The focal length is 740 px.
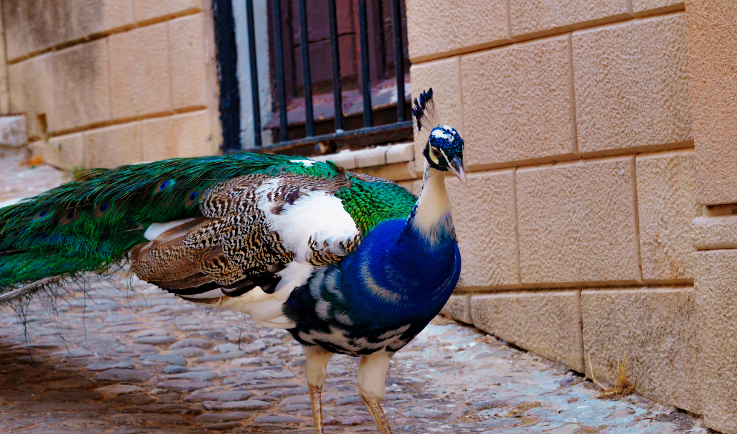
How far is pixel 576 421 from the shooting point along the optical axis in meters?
3.50

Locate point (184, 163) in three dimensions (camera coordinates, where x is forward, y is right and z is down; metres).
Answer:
(3.50, -0.87, -0.25)

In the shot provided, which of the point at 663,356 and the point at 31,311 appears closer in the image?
the point at 663,356

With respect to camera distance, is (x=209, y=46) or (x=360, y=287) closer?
(x=360, y=287)

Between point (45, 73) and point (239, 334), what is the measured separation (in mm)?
4269

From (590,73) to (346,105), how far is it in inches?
97.1

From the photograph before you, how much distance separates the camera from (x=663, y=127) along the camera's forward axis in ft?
12.1

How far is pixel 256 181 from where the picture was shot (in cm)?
318

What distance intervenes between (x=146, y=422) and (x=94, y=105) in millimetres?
4527

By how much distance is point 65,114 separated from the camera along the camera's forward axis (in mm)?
7461

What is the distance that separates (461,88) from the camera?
467 cm

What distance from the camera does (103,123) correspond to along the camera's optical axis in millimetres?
7141

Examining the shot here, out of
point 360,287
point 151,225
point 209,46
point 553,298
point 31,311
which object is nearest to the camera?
point 360,287

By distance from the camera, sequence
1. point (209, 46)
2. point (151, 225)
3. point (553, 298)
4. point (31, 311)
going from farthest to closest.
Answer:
1. point (209, 46)
2. point (31, 311)
3. point (553, 298)
4. point (151, 225)

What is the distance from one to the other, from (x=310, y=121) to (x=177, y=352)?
221 cm

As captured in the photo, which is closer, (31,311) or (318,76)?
(31,311)

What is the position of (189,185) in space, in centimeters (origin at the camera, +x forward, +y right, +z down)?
(334, -81, -14)

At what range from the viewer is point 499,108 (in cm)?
447

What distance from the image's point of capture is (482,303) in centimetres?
464

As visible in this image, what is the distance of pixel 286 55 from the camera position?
6.51 m

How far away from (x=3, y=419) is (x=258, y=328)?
194cm

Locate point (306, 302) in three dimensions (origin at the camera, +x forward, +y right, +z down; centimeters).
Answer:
(289, -24, 34)

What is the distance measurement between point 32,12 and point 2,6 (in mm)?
682
